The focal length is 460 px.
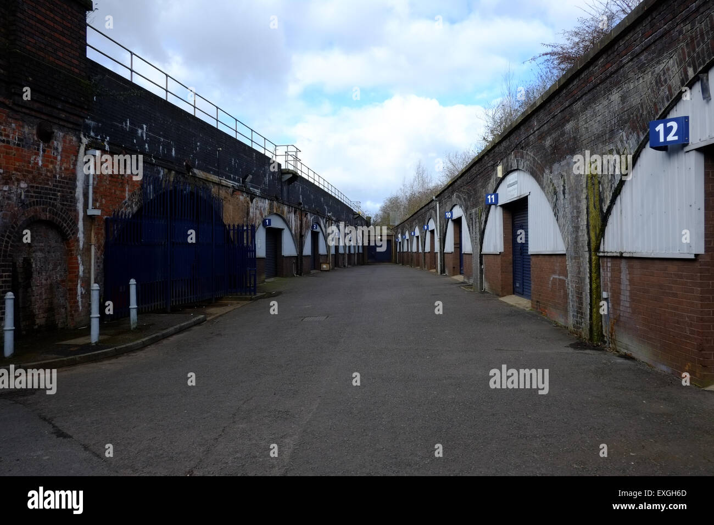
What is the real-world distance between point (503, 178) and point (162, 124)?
386 inches

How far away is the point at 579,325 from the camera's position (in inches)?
313

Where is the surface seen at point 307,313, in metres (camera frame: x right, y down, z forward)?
(-1.26, 1.30, 11.73)

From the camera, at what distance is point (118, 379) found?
19.7 ft

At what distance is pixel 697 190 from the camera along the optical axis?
200 inches

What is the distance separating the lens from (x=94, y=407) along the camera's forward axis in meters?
4.87

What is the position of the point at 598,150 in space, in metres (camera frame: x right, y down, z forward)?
(3.85, -1.79, 7.38)

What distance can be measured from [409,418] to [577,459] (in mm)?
1441

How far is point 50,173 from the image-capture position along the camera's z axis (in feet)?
27.8

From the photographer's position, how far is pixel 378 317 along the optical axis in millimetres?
10711

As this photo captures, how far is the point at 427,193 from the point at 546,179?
52610mm

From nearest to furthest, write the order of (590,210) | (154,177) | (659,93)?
(659,93) < (590,210) < (154,177)

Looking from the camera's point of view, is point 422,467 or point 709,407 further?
point 709,407

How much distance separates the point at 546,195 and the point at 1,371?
9.81m

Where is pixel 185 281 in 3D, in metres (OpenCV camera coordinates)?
(-4.71, 0.53, 12.71)

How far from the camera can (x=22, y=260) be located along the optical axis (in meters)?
7.99

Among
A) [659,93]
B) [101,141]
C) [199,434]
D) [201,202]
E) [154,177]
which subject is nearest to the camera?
[199,434]

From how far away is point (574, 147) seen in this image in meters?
8.30

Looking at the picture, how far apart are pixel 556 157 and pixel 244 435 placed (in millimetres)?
8004

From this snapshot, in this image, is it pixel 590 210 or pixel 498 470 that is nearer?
pixel 498 470

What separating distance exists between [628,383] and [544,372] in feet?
2.97

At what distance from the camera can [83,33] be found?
9.35 m

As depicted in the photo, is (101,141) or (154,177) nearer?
(101,141)
